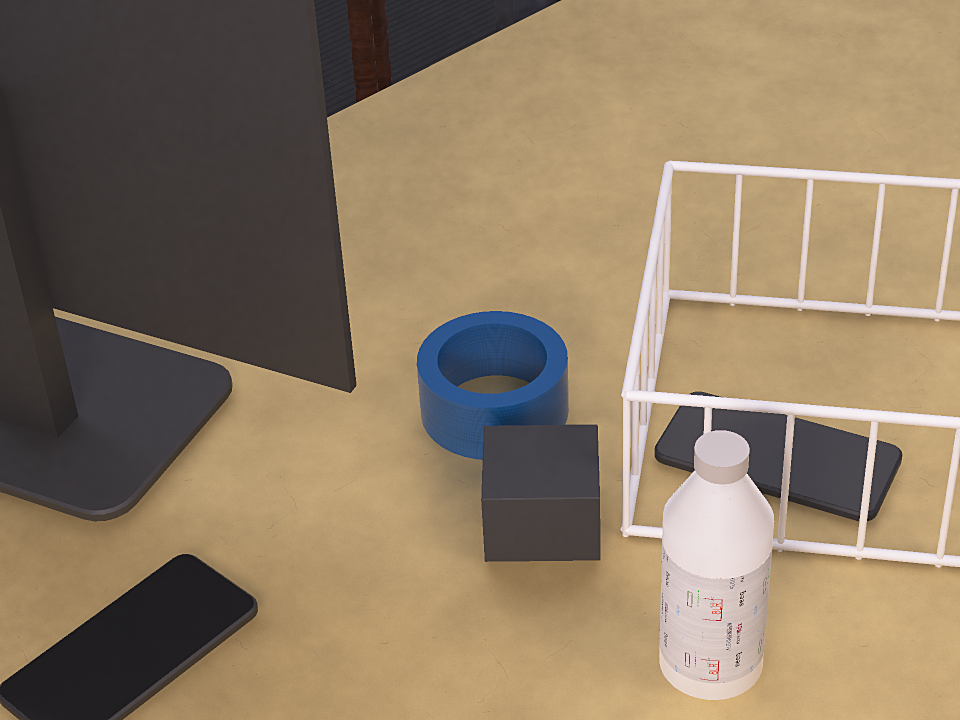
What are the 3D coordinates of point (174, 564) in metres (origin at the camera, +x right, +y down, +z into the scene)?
(-0.197, 0.132, 1.226)

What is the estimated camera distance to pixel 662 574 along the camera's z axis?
110.2cm

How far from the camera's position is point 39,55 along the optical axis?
113.8 centimetres

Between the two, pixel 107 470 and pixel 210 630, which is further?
pixel 107 470

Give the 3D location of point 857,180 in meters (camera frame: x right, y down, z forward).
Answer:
(0.265, -0.126, 1.330)

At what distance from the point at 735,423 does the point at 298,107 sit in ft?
1.34

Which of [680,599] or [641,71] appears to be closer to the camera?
[680,599]

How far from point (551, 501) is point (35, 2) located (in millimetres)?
434

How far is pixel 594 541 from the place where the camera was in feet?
3.98

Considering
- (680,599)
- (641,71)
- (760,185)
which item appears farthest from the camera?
(641,71)

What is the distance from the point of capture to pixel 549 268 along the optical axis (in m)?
1.47

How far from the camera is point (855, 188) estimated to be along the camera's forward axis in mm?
1531

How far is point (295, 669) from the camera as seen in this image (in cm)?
116.3

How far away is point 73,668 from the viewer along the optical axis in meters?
1.16

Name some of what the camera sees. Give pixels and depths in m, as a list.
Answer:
- phone (814, 458): 1.277 m
- bottle (715, 573): 1.062 m

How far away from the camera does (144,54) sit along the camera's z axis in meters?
1.10

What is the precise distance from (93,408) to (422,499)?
9.97 inches

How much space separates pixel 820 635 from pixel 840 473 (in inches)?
5.48
